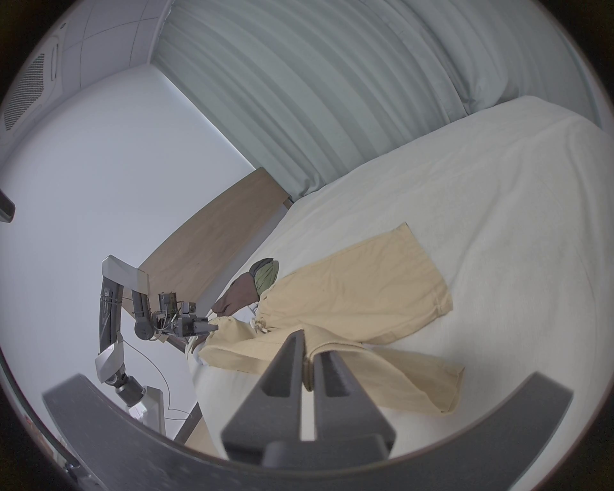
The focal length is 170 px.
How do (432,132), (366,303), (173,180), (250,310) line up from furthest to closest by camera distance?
(173,180)
(432,132)
(250,310)
(366,303)

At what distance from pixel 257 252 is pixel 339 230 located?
2.201 ft

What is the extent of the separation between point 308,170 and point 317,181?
0.12m

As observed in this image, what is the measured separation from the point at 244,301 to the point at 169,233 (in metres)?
0.82

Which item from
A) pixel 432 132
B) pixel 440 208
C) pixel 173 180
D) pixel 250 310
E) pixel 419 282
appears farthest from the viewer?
pixel 173 180

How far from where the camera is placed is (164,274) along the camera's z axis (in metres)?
0.79

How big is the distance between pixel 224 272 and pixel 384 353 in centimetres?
107.0

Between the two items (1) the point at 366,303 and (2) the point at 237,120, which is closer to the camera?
(1) the point at 366,303

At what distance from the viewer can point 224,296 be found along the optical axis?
0.67 m

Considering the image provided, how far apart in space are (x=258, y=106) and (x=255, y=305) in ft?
4.53

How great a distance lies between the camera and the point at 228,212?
1.15m

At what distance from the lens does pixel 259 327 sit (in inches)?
15.89

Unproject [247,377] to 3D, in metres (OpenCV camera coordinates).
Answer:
(-0.134, 0.296, 0.305)

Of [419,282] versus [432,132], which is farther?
[432,132]

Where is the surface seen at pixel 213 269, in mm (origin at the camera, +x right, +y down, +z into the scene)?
(-601, 147, 985)

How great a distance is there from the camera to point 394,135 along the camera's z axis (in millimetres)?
830

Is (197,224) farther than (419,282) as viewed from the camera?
Yes

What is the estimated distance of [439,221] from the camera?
0.28m

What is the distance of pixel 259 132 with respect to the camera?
1.14 metres

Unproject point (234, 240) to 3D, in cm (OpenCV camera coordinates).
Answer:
(-51.4, -4.5, 112.4)

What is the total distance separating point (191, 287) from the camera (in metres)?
0.87

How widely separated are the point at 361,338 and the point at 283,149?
54.10 inches

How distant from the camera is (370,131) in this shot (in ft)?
2.87
